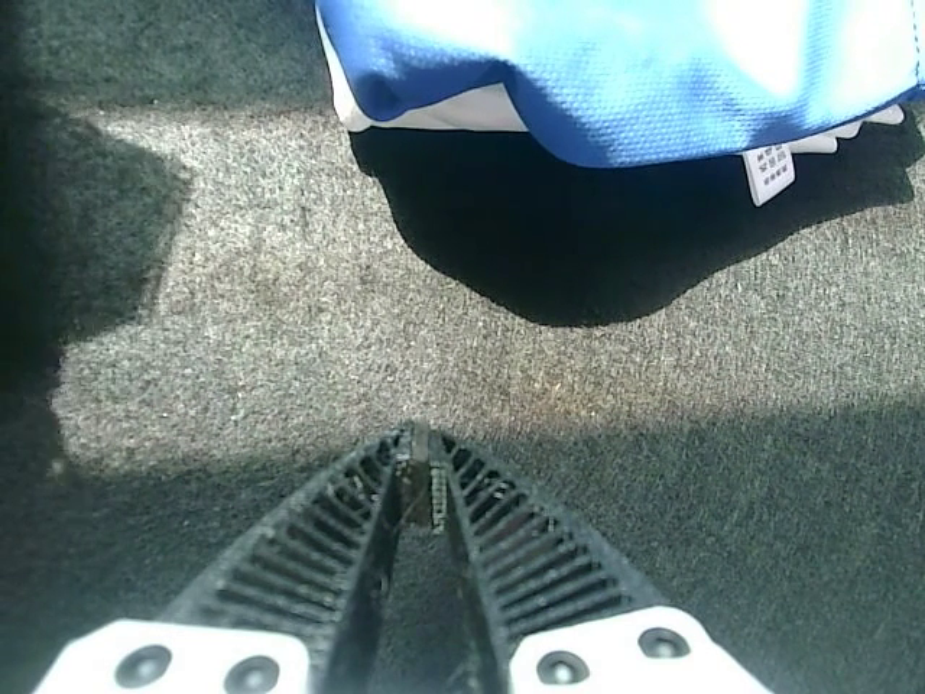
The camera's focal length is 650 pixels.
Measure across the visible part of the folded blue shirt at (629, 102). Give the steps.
Actual size ≈ 14.8 cm
Edge pixels: (334, 102), (901, 102)
Size in pixels = 901 − 334 = 567 px
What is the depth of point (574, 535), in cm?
9.9
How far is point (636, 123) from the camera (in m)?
0.140
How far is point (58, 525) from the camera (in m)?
0.141
